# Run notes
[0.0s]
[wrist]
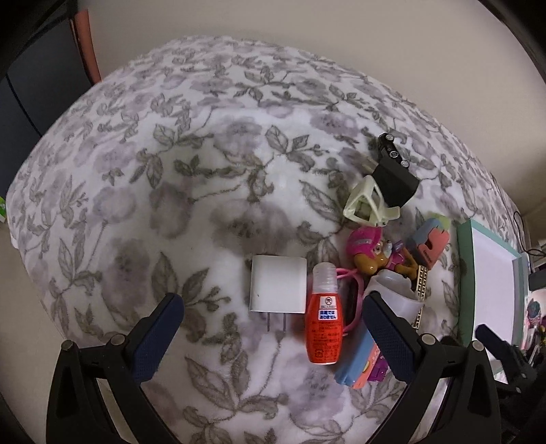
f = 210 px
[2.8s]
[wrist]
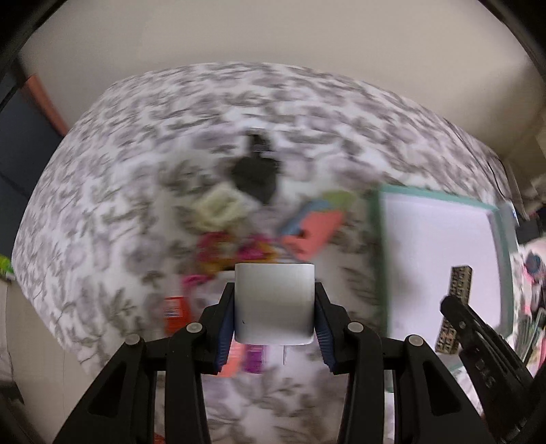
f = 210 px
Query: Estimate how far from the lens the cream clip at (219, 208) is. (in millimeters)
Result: 209 millimeters
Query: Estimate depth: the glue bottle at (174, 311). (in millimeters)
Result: 169 millimeters
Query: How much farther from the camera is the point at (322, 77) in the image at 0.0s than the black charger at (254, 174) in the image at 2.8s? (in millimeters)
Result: 100 millimeters
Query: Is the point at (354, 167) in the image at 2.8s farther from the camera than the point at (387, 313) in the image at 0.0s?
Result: Yes
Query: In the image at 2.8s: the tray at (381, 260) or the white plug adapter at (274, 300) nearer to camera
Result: The white plug adapter
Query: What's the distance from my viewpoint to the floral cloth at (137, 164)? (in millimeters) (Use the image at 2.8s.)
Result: 267 millimeters
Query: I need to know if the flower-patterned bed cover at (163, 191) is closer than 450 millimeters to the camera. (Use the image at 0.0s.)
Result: Yes
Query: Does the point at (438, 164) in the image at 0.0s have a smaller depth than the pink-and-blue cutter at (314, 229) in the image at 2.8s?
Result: No
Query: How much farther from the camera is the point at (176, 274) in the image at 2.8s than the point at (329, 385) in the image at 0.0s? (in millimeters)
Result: 72 millimeters
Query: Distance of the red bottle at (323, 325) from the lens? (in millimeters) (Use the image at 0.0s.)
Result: 132 millimeters
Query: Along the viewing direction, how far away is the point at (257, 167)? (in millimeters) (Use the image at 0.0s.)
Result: 210 millimeters
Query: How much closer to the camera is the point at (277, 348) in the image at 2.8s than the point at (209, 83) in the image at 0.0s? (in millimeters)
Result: 80 millimeters
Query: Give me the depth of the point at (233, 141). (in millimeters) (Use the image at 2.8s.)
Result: 275 millimeters
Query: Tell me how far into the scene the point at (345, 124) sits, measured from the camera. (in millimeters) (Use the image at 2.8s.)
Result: 285 millimeters
